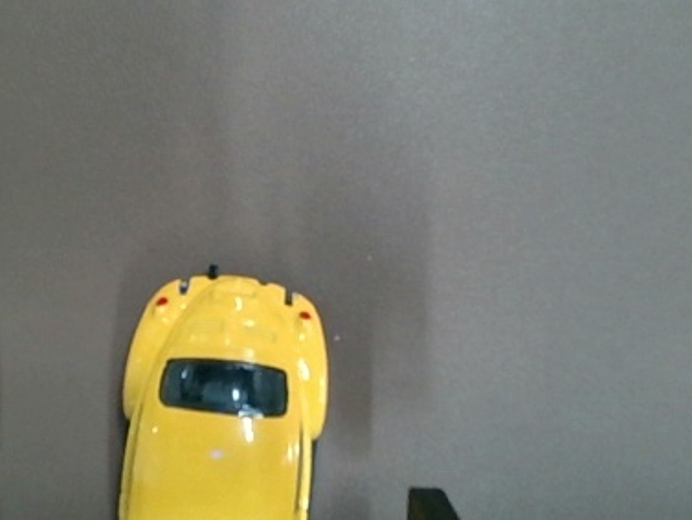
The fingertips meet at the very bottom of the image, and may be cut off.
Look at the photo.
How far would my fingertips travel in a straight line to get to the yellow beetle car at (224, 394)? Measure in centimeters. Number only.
3.6
